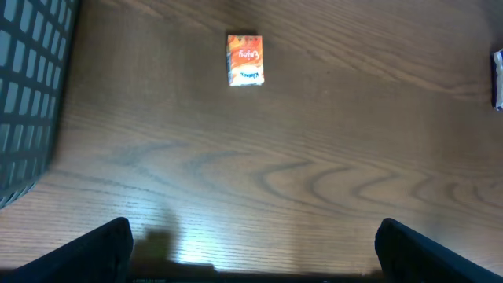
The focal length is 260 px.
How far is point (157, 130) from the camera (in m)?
0.391
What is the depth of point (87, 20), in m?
0.364
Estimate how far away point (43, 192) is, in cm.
35.4
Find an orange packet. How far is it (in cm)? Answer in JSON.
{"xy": [245, 63], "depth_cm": 38.9}
